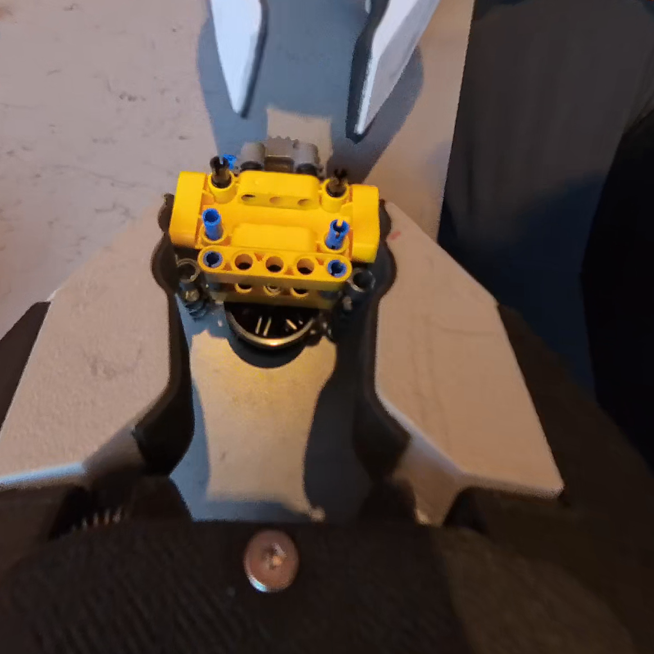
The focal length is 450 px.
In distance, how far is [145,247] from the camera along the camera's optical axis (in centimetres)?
10.1

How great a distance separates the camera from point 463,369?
0.083 metres

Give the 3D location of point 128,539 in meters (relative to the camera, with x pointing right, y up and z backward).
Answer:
(-0.023, -0.023, -0.055)

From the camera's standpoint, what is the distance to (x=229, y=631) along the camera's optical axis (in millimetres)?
50

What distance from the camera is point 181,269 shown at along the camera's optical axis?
4.62 inches

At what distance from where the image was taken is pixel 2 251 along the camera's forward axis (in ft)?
0.484

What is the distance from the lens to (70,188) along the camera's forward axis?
0.155m

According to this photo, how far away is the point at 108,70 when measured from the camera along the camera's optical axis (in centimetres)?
16.6

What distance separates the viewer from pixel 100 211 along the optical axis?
0.156m

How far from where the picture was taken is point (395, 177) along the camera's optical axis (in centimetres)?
18.0
